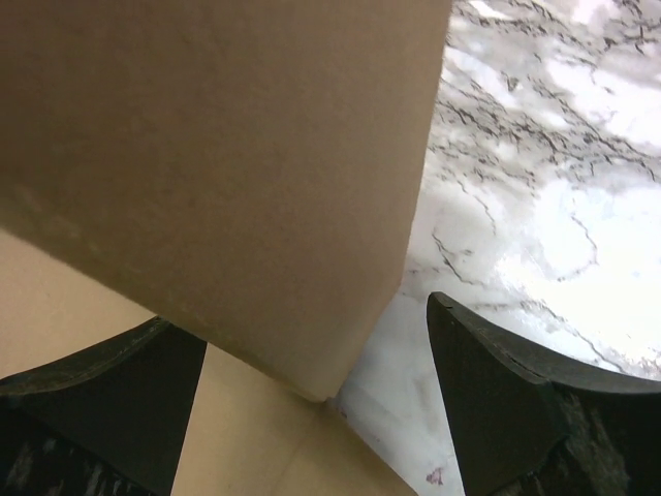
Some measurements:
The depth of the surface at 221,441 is 21 cm.
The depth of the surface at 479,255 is 18 cm.
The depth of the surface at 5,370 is 24 cm.
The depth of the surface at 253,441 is 20 cm.
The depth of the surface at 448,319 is 12 cm.
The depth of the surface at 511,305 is 18 cm.
